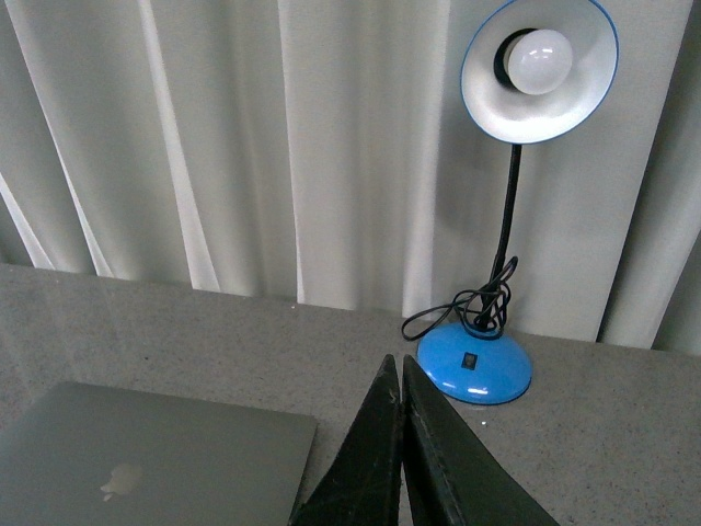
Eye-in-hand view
The distance from the camera to the spot at pixel (121, 84) exceeds that to the spot at pixel (358, 501) by 0.507 m.
A straight line from the spot at pixel (454, 207) to the spot at pixel (421, 247) would be 0.065 m long.
The distance from the camera to the spot at pixel (454, 207) comes out to 0.544 m.
Of the spot at pixel (596, 66) and the spot at pixel (632, 235), the one nearer the lens is the spot at pixel (596, 66).
The spot at pixel (421, 247) appears at a camera distance of 0.564 m.
Going straight from the spot at pixel (632, 235) to the spot at pixel (121, 84) covers 0.675 m.
